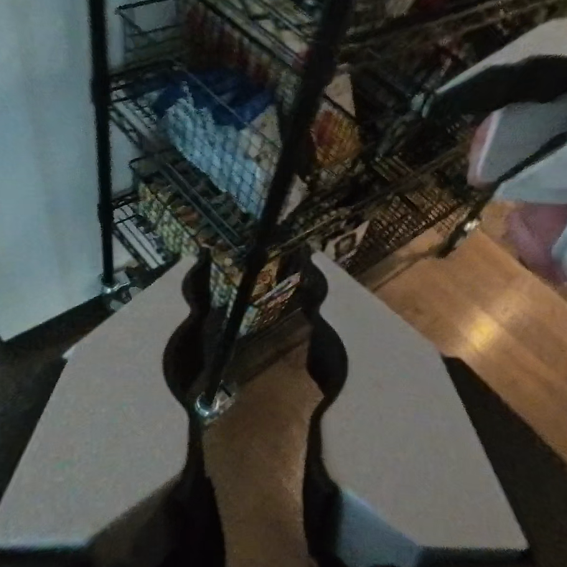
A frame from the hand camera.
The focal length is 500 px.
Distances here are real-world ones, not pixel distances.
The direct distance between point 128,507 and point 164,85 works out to 81.5 centimeters.
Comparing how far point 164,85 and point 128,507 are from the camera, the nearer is point 128,507.
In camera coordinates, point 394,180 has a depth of 100.7 centimeters.
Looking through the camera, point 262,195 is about 70.8 centimeters away.
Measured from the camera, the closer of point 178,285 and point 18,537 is point 18,537.
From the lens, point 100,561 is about 6.0 centimeters away.
